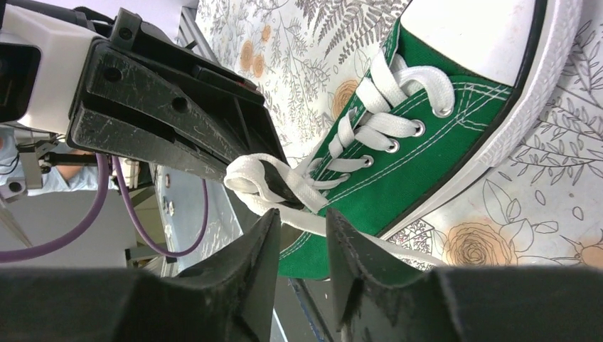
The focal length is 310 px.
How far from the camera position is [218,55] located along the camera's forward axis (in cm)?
49.6

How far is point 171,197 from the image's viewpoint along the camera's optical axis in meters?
0.80

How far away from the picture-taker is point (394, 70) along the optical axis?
0.546 feet

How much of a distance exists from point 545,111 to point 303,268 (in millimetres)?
181

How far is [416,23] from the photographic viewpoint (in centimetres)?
15.4

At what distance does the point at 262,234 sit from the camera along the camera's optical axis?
104 mm

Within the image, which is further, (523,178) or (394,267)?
(523,178)

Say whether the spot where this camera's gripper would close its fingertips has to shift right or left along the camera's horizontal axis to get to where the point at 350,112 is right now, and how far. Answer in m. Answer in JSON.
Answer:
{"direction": "right", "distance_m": 0.027}

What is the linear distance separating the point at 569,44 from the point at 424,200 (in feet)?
0.31

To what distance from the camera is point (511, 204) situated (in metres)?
0.16

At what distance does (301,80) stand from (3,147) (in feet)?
2.74

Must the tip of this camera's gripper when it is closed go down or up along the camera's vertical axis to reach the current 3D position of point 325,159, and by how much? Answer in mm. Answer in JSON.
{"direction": "up", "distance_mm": 27}

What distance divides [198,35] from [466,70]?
0.55 metres

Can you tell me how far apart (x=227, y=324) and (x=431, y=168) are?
13.9 centimetres

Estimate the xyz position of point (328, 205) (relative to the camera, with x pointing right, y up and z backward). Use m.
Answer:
(0.016, -0.021, -0.205)

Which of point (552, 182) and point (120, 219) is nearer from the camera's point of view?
point (552, 182)

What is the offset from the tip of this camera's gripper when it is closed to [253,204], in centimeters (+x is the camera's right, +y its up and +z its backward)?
(-2.7, 0.2, -2.0)

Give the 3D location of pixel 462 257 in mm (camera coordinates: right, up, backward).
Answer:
(95, -50, -184)

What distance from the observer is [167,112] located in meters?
0.16

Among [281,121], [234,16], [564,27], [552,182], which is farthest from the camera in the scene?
[234,16]

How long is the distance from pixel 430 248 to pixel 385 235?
31 millimetres

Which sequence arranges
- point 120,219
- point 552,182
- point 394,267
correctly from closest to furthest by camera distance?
point 394,267
point 552,182
point 120,219

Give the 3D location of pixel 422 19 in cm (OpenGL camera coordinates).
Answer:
(5.8, 7.7, -15.1)

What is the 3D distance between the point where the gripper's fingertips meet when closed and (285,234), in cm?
9.3

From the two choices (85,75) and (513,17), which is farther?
(85,75)

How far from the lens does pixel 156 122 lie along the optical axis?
0.17 m

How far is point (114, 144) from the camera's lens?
6.36 inches
